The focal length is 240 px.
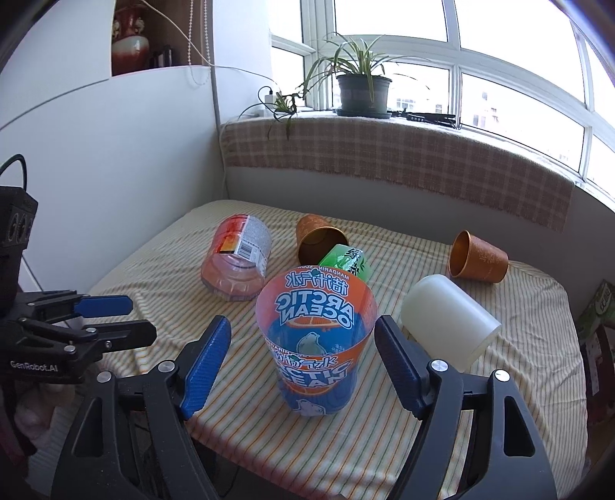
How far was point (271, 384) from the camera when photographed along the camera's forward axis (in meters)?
0.20

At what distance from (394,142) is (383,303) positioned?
33.4 centimetres

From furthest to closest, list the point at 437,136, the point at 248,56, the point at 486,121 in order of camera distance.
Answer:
the point at 486,121 > the point at 248,56 > the point at 437,136

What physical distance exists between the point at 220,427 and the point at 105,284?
0.35 m

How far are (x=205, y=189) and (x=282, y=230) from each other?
13.71 inches

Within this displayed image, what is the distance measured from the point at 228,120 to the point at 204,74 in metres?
0.17

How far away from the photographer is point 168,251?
0.40 meters

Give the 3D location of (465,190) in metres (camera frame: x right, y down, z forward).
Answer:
(0.335, -0.136, 0.390)

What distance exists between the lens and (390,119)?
47.5 cm

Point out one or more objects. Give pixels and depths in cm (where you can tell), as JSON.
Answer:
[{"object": "white cup", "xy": [450, 323], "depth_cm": 17.2}, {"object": "green box", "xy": [600, 308]}, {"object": "checked cloth", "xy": [384, 154], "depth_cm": 44.2}, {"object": "striped tablecloth", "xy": [541, 365]}, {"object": "potted plant", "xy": [363, 92], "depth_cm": 45.9}, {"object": "white wall", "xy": [115, 173], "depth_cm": 37.2}]

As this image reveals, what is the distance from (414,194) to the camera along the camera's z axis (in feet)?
1.49

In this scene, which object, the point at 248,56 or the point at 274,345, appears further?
the point at 248,56

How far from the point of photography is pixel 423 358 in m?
0.08

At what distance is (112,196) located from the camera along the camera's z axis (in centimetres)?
38.0

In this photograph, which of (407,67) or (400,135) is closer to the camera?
(400,135)

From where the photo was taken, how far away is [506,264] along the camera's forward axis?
0.25 m

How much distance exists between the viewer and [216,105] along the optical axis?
0.55 metres

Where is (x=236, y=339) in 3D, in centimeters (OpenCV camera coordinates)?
(-7.4, 9.3, 24.7)
